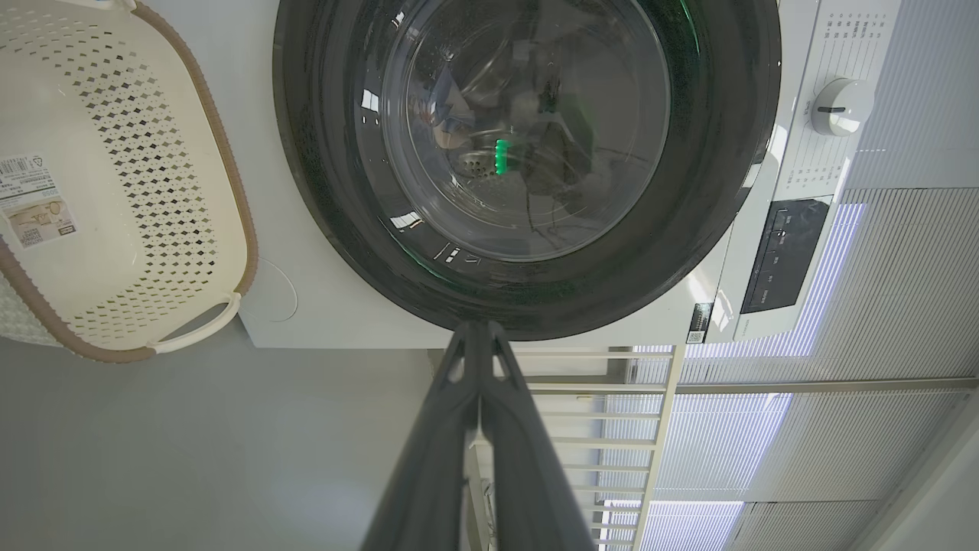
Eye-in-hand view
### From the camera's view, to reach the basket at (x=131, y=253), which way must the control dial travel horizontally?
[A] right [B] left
B

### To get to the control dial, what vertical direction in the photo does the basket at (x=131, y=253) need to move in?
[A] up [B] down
A

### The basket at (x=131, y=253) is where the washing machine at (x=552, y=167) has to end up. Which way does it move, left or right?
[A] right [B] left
B

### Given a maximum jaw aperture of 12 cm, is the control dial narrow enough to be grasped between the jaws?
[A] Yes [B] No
A

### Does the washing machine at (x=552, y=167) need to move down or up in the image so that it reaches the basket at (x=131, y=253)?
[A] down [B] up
A

